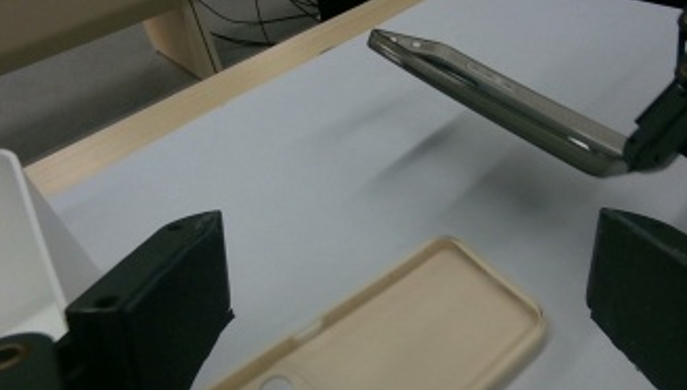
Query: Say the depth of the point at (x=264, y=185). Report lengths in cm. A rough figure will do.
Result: 34 centimeters
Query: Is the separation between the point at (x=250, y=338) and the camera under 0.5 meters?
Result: yes
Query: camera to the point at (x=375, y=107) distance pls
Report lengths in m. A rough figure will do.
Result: 0.39 meters
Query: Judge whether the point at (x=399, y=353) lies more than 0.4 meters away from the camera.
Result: no
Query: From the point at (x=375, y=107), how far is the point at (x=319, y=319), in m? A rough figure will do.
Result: 0.21 meters
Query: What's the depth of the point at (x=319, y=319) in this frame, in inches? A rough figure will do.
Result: 10 inches
